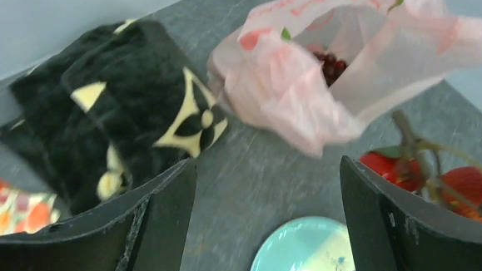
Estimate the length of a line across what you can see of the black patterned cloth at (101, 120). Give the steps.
True size ≈ 27.0 cm
Edges: (32, 167), (189, 62)
Apparent size = √((189 - 32)² + (167 - 62)²) = 189 px
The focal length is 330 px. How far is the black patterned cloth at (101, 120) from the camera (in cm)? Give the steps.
Distance from the camera = focal length · true size / apparent size = 330 · 27.0 / 189 = 47.1 cm
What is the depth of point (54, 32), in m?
0.516
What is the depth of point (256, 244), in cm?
48.2
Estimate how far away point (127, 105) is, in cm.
45.4
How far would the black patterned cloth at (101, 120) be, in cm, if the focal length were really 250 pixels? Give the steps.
Distance from the camera = focal length · true size / apparent size = 250 · 27.0 / 189 = 35.7 cm
